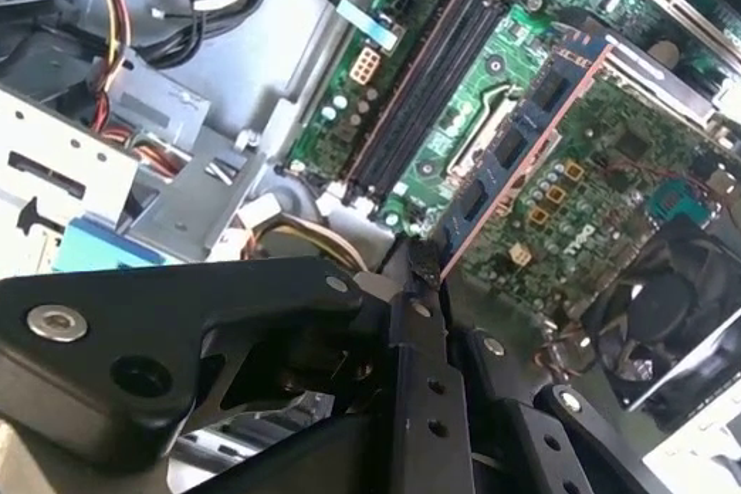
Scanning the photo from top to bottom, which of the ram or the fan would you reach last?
the fan

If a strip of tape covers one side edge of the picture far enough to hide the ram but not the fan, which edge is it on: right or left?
left

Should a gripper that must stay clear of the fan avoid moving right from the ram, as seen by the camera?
yes

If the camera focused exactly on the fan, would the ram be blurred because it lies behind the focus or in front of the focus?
in front of the focus

